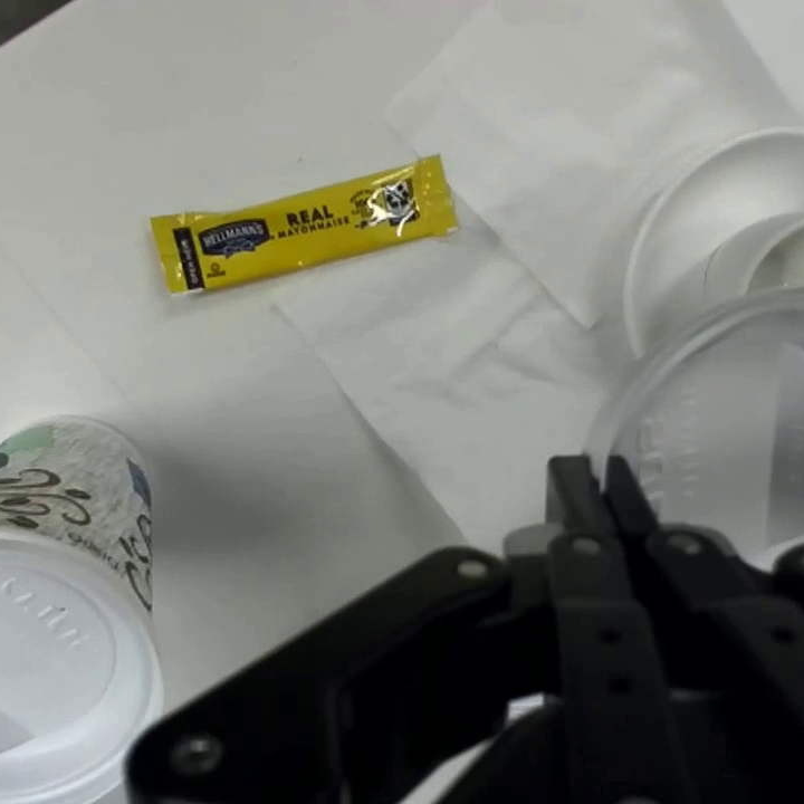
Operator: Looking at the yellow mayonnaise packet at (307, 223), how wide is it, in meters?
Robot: Roughly 0.027 m.
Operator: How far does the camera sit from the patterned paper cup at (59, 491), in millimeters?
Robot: I'd estimate 250 mm.
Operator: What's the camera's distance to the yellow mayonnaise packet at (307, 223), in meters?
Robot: I'd say 0.303 m.
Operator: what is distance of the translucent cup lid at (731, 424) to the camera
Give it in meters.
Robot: I'd estimate 0.191 m.
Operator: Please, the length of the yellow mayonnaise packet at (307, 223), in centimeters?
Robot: 11.1 cm, roughly.
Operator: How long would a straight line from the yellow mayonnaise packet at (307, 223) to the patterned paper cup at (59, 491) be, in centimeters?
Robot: ~12.7 cm
